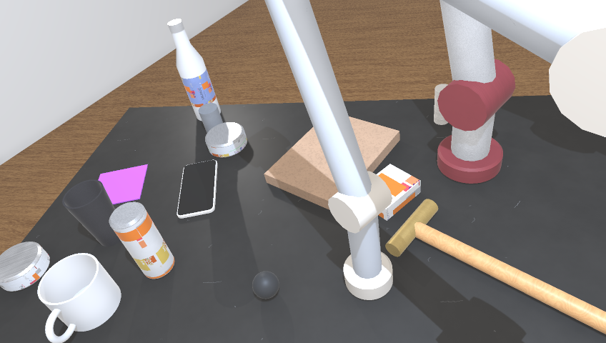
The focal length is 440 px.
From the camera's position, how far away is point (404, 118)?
3.032 ft

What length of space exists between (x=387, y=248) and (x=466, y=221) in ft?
0.451

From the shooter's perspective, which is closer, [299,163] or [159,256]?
[159,256]

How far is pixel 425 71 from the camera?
2.729 meters

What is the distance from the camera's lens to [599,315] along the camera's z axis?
0.537 meters

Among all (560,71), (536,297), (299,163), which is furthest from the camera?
(299,163)

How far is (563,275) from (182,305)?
550 mm

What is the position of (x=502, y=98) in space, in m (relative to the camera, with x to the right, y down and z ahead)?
(0.302, -0.110, 0.673)

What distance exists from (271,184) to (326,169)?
111 mm

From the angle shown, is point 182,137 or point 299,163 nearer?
point 299,163

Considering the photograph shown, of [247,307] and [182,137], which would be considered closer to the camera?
[247,307]

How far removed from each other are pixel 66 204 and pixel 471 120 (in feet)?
2.181

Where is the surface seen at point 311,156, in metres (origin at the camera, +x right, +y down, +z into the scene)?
(0.016, -0.029, 0.847)

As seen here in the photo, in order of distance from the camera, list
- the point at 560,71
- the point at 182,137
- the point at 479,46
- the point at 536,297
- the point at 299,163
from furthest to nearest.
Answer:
1. the point at 182,137
2. the point at 299,163
3. the point at 479,46
4. the point at 536,297
5. the point at 560,71

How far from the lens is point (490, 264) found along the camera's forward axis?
614mm

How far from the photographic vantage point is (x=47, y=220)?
34.44 inches

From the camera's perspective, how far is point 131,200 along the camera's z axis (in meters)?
0.876

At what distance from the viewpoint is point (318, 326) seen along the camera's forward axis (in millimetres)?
614

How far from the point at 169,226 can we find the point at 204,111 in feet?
0.922

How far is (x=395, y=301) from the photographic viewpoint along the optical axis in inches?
24.52

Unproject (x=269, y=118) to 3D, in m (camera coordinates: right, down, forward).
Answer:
(-0.077, -0.119, 1.007)

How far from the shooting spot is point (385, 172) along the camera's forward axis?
773mm

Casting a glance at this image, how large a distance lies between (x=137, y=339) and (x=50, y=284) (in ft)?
0.535
